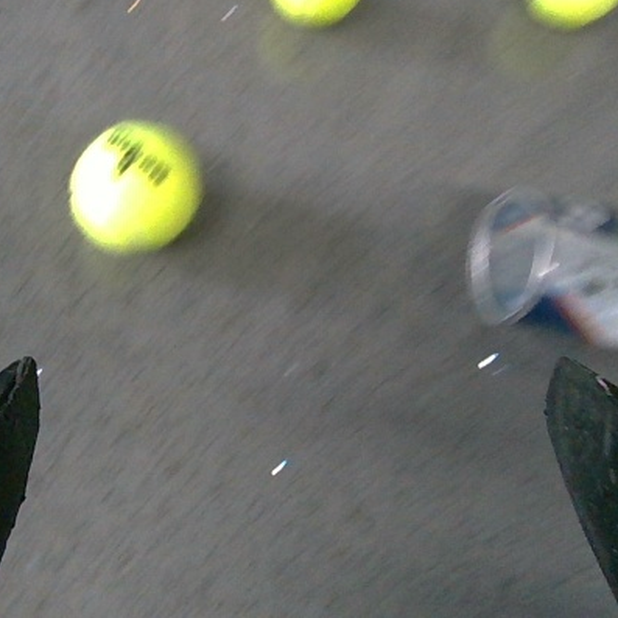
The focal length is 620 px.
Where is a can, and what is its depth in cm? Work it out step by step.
Pixel: (606, 277)
Edges: (591, 343), (616, 212)
Span in pixels = √((616 − 591)² + (343 − 212)²) = 133 px
Real span ≈ 7.5 cm
Distance from the camera = focal length × real span / span in pixels = 620 × 7.5 / 133 = 35.0 cm
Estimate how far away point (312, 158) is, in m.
0.41
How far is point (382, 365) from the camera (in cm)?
35.2
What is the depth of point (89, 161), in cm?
32.4
